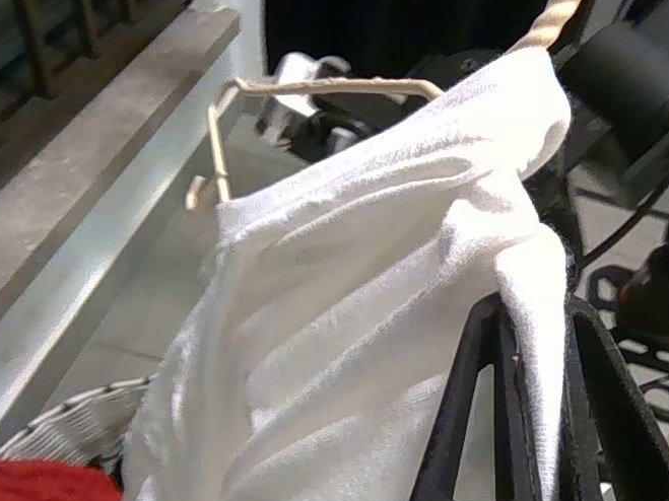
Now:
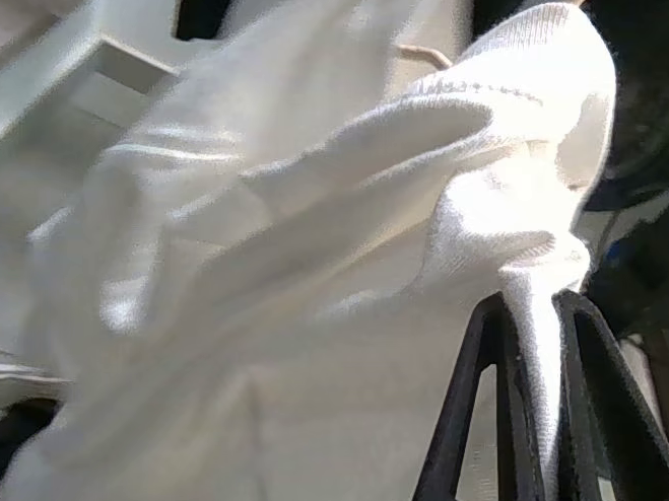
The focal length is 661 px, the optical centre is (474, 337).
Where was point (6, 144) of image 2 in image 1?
[175, 192]
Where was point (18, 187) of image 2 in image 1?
[189, 226]
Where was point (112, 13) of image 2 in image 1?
[246, 60]
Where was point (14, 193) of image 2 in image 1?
[187, 231]
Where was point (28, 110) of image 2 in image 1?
[189, 159]
